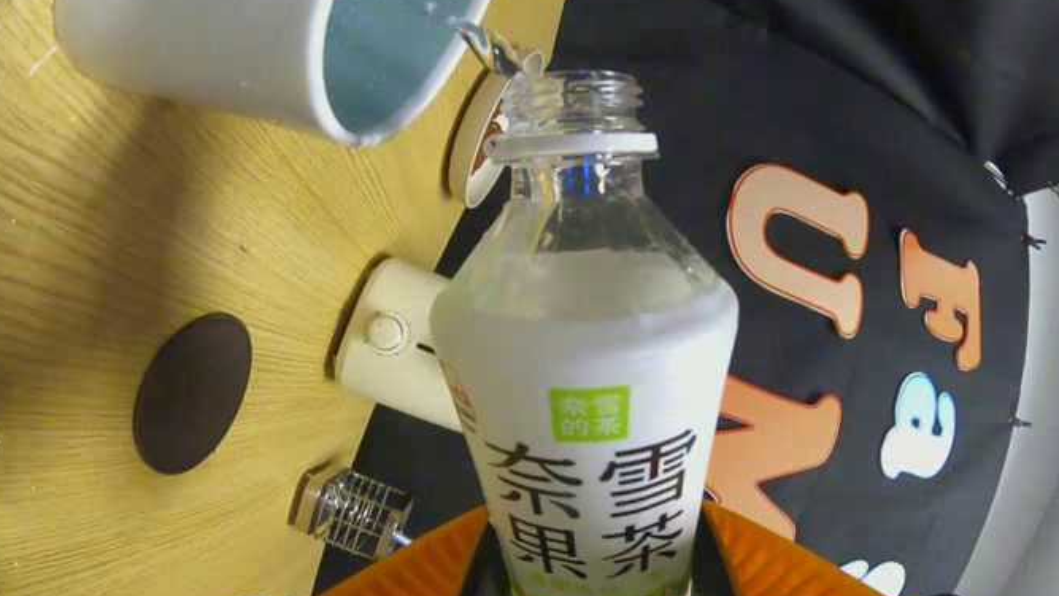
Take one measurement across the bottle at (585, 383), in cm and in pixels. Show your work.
Actual size ≈ 5.0 cm
Endpoints: (442, 363), (718, 403)
Size in the image = √((718 − 442)² + (403 − 363)²) = 279 px
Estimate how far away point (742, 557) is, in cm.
10.4
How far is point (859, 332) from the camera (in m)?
0.79
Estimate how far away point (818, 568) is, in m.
0.09
